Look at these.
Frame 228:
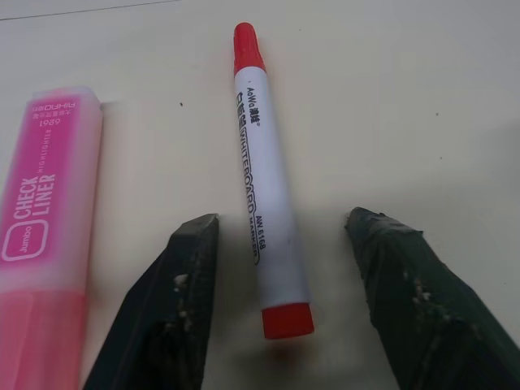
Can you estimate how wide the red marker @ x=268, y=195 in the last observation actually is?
From the image, the width of the red marker @ x=268, y=195 in the last observation is estimated at 1.4cm.
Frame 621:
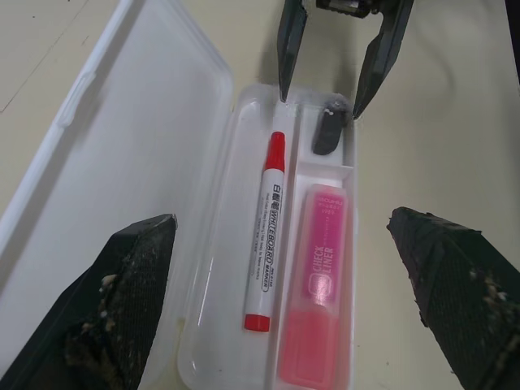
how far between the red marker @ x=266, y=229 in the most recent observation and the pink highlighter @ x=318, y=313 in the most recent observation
The 3D distance between the red marker @ x=266, y=229 in the most recent observation and the pink highlighter @ x=318, y=313 in the most recent observation comes to 5.3cm.
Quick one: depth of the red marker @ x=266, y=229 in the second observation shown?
From the lens, the red marker @ x=266, y=229 in the second observation shown is about 18.6cm away.
